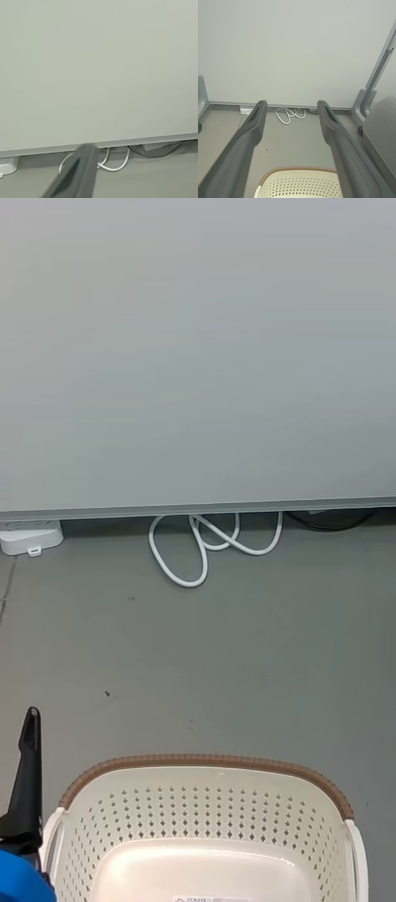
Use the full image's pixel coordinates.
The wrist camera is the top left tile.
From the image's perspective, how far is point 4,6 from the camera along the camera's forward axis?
75.3cm

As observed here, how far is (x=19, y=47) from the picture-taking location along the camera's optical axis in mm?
791

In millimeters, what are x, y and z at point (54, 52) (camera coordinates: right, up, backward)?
(-97, 103, -783)

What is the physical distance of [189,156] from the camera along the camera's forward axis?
2.819 ft

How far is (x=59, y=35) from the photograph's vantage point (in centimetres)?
76.2

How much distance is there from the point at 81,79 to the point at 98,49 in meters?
0.087

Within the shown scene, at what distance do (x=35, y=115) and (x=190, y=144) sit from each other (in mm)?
430

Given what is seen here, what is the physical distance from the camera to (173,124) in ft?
2.691

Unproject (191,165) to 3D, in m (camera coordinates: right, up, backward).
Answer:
(0.243, -0.176, -0.821)

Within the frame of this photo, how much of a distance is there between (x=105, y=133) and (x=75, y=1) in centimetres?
33.1

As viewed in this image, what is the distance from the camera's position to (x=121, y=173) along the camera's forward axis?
0.856m

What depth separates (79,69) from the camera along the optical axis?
2.595ft

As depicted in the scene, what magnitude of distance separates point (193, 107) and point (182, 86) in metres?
0.065

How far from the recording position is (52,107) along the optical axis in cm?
85.1

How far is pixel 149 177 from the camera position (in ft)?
2.675

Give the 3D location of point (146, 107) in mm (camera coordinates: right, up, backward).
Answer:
(117, -20, -809)
